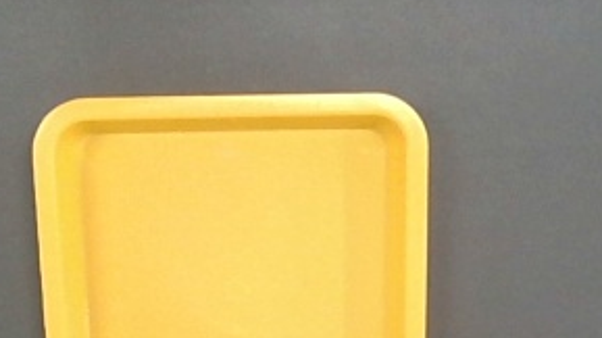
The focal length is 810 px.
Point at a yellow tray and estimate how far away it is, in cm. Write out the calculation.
Pixel: (234, 328)
Edges: (44, 331), (425, 326)
Apparent size = √((425 - 44)² + (331 - 326)²) = 381 px
Physical size ≈ 26.6 cm
Depth = focal length · physical size / apparent size = 810 · 26.6 / 381 = 56.6 cm
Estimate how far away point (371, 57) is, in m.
0.562
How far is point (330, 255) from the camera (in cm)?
58.4
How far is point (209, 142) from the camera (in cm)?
56.5
